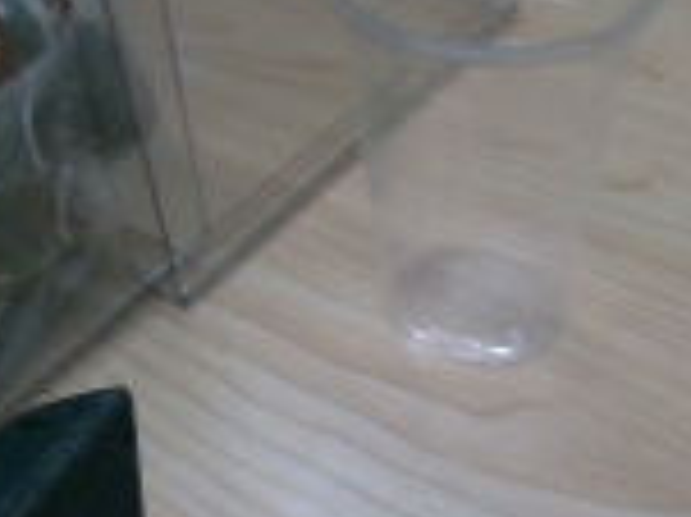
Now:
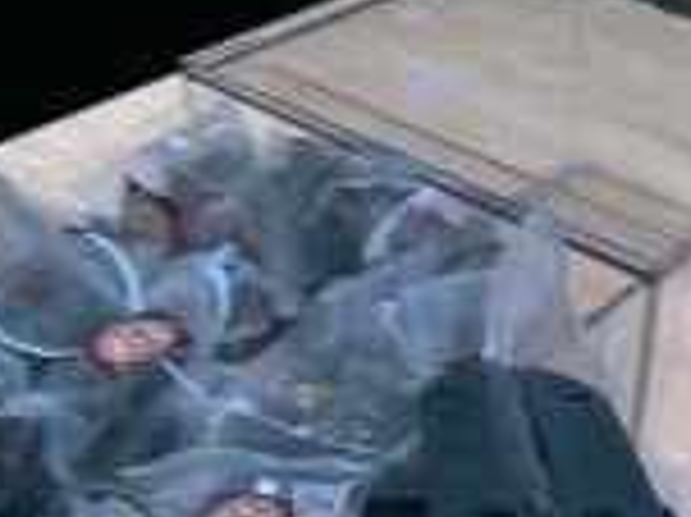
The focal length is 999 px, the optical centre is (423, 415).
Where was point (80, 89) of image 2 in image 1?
out of view
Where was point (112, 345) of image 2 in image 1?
out of view
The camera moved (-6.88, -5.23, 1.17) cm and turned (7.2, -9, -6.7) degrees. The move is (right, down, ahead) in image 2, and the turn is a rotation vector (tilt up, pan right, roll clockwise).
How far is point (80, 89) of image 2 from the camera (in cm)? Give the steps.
Same point in image 1: out of view, so can't triangulate
Depth ≈ 119.6 cm
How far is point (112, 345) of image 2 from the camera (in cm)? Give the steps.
Same point in image 1: out of view, so can't triangulate
Depth ≈ 20.3 cm
